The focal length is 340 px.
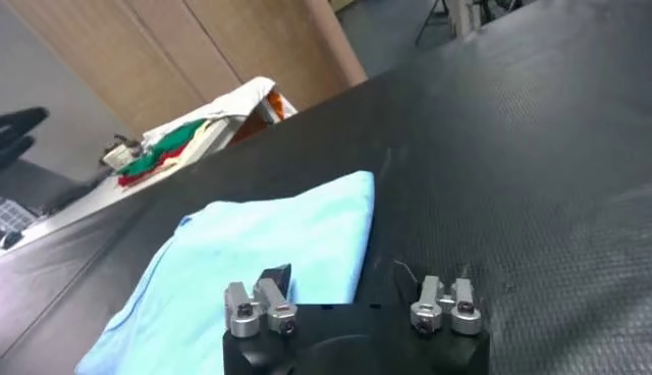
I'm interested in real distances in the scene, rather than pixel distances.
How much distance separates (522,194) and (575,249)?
5.5 centimetres

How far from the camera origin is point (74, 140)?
3660mm

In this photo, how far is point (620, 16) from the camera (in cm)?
31.6

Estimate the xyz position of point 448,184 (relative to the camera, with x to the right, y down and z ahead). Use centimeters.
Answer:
(9.9, -0.7, 27.3)

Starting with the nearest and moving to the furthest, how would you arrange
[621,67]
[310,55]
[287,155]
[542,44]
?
[621,67] → [542,44] → [287,155] → [310,55]

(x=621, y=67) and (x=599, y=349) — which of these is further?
(x=621, y=67)

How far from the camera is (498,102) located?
31.8cm

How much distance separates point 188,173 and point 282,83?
128.3 cm

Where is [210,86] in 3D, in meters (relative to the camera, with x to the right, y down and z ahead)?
(-0.705, -0.642, 2.004)

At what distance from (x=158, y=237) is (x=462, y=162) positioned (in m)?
0.466

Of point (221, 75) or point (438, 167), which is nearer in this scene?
point (438, 167)

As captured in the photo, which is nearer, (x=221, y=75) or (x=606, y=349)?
(x=606, y=349)

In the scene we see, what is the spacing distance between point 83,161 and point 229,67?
9.655ft

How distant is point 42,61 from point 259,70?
3.207 metres

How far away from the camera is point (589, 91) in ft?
0.874

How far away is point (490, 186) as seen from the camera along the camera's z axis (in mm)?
248

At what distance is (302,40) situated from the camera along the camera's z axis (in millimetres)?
1788

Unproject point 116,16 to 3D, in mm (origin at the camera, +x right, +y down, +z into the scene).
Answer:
(-1195, -997, 1877)

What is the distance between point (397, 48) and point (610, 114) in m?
3.334

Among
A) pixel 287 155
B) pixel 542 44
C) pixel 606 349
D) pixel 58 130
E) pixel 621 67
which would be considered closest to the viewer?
pixel 606 349

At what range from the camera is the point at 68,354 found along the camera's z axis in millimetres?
409

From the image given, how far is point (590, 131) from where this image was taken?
23.6cm

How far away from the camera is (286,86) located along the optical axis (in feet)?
6.146
